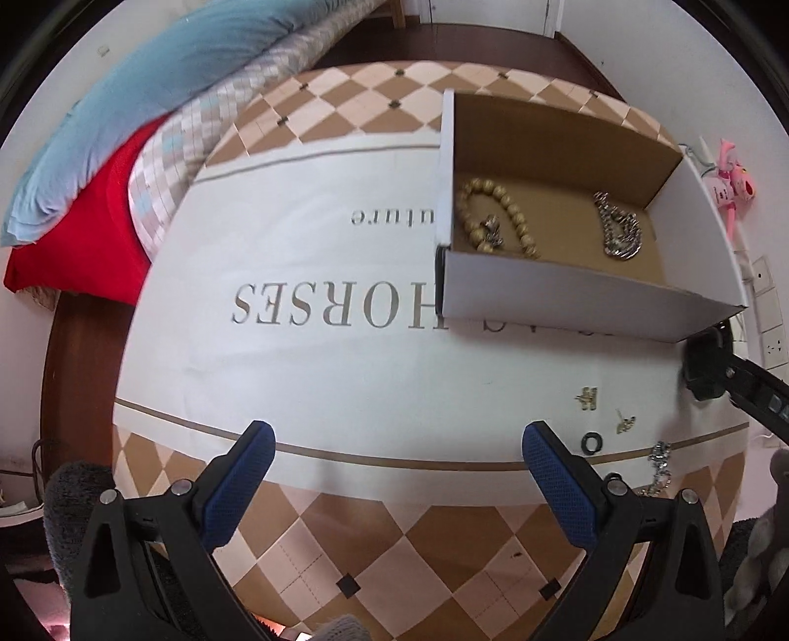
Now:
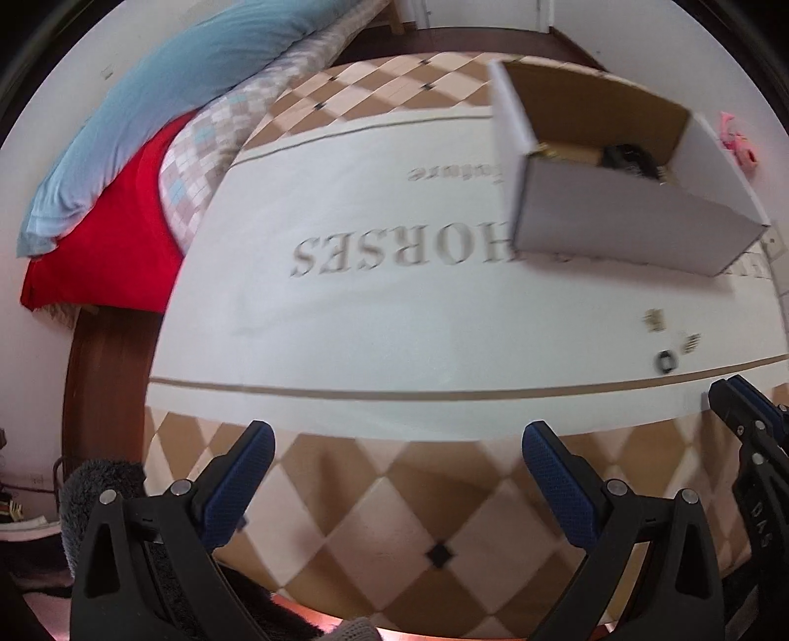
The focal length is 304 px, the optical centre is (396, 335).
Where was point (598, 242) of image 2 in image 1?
[535, 316]
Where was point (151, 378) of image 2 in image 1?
[118, 397]
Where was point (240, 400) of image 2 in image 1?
[187, 434]
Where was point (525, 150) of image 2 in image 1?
[442, 239]
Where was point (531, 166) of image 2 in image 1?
[445, 257]
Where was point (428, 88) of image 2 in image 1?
[394, 106]
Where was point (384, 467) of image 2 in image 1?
[300, 511]
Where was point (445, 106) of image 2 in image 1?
[406, 131]
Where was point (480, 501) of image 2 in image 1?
[382, 550]
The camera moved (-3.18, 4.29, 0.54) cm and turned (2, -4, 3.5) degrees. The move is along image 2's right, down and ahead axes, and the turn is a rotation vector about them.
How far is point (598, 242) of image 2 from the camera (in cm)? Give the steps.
In image 1: (535, 316)
Lens distortion: too large to triangulate
Depth by eye ≈ 13.8 cm
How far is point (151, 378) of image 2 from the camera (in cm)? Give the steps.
In image 1: (118, 397)
Lens distortion: too large to triangulate
Depth by eye ≈ 19.0 cm
